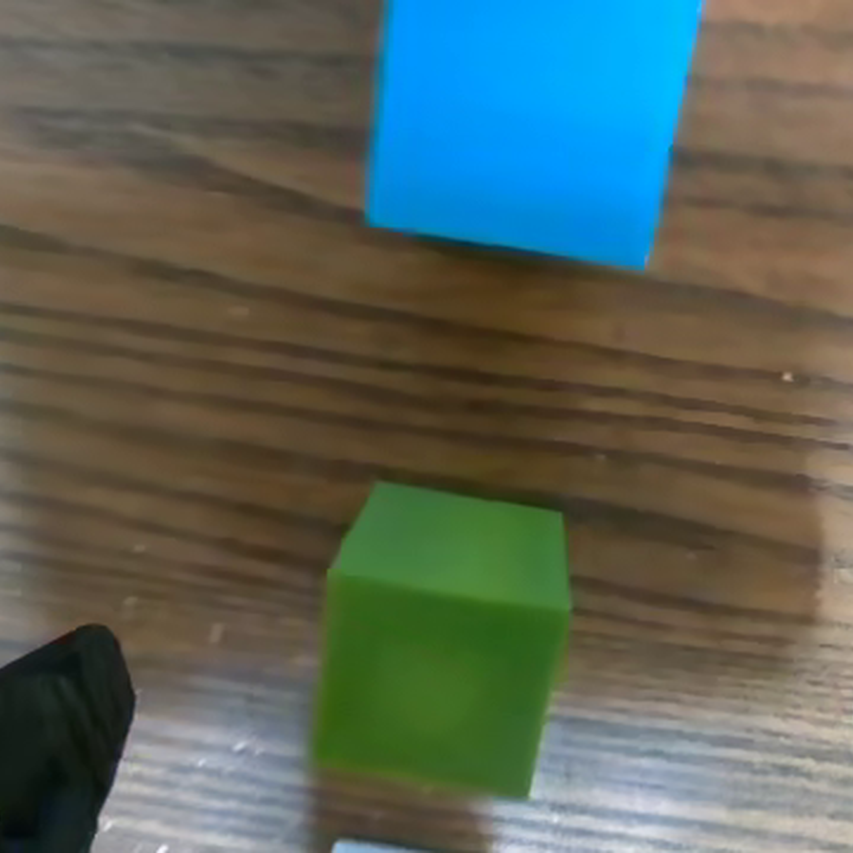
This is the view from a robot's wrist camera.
| the larger blue cube located at 531,86 camera depth | 6.8 cm |
| Own-frame vertical gripper shift toward the larger blue cube located at 531,86 | up |
| the green cube located at 449,595 in-plane TCP correction | 0.4 cm to the left, 2.1 cm up |
